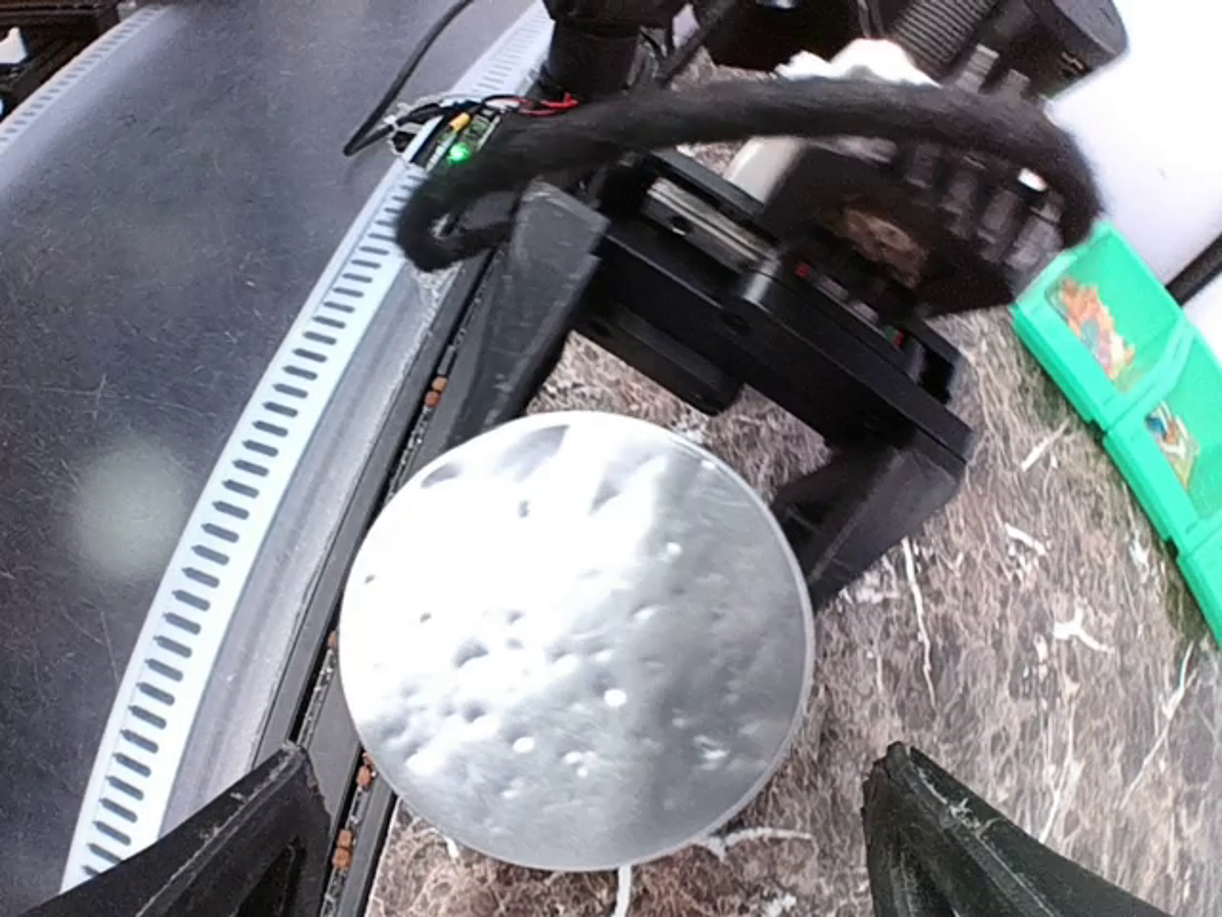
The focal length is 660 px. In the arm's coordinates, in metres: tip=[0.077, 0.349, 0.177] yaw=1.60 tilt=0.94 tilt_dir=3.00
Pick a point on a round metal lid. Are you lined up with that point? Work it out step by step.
Round metal lid: at (579, 629)
Going straight down, the gripper lands at: (585, 791)
Offset right in the image ≈ -0.003 m
Offset up in the image ≈ 0.027 m
Image right, in the arm's axes = (cos(yaw), sin(yaw)) = (cos(1.60), sin(1.60)) = (-0.029, 1.000)
Image up, in the arm's axes = (-sin(yaw), cos(yaw)) = (-1.000, -0.029)
Move = offset right × image right + offset up × image up = -0.003 × (-0.029, 1.000) + 0.027 × (-1.000, -0.029) = (-0.027, -0.004) m
New position = tip + move = (0.077, 0.349) + (-0.027, -0.004) = (0.050, 0.345) m
Length of the move = √((-0.027)² + (-0.004)²) = 0.027 m
Lined up (within 0.02 m)? 0.027 ≥ 0.02, so no
